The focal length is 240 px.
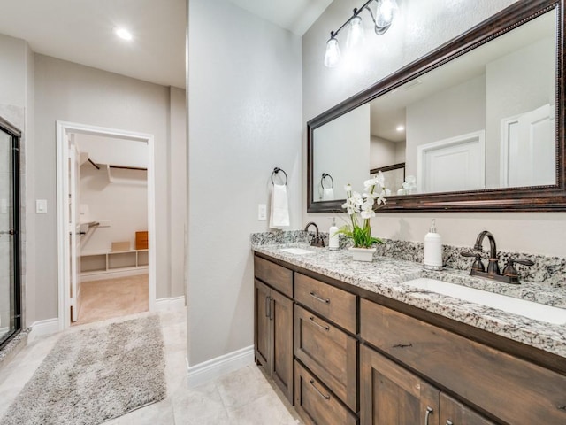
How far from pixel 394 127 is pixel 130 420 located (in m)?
2.21

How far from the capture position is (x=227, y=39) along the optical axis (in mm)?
1743

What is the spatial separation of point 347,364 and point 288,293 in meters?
0.47

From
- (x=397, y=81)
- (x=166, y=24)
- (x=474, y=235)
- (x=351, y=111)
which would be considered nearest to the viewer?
(x=474, y=235)

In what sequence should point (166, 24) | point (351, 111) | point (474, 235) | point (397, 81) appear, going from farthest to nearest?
1. point (166, 24)
2. point (351, 111)
3. point (397, 81)
4. point (474, 235)

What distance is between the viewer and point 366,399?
88cm

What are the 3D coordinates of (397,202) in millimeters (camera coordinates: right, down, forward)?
(646, -57, 1345)

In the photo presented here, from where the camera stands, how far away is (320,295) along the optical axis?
3.62ft

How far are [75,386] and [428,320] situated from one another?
2.14 metres

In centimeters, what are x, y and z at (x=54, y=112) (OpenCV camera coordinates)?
(-223, -97, 232)

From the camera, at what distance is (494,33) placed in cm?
97

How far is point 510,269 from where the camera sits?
2.85ft

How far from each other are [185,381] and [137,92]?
2.91 m

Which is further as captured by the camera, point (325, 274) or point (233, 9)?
point (233, 9)

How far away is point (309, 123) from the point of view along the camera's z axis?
2002 millimetres

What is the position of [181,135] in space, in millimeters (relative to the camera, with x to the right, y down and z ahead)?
(-1204, -909, 2836)

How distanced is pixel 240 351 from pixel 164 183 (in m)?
2.02

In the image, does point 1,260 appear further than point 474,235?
Yes

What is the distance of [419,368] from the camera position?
71 cm

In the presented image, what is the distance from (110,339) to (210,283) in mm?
1284

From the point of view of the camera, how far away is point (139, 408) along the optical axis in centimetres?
139

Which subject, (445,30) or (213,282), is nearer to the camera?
(445,30)

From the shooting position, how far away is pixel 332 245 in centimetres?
165
